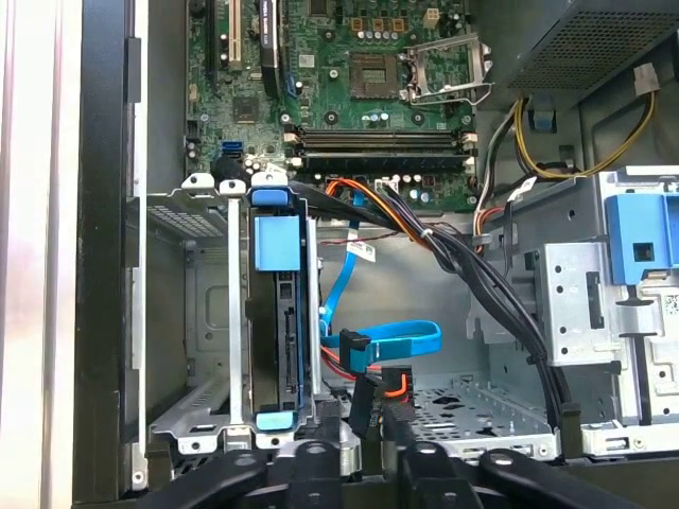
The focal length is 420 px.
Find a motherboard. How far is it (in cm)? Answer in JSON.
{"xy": [300, 87], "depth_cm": 34.7}
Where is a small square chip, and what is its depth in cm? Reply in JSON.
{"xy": [246, 106], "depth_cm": 35.0}
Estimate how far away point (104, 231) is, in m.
0.180
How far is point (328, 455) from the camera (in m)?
0.108
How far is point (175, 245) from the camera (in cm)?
32.2
